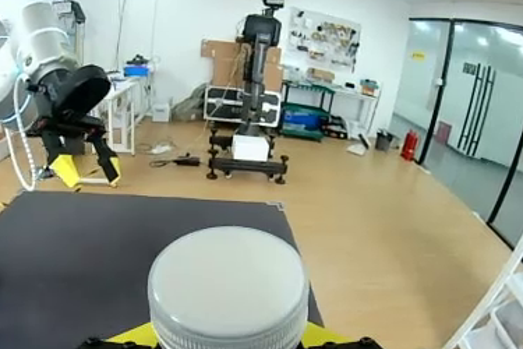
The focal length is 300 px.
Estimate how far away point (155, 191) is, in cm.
222.7
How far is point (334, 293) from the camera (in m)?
1.576
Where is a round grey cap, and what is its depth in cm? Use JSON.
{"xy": [228, 292], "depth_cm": 7.2}
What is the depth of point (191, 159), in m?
2.724
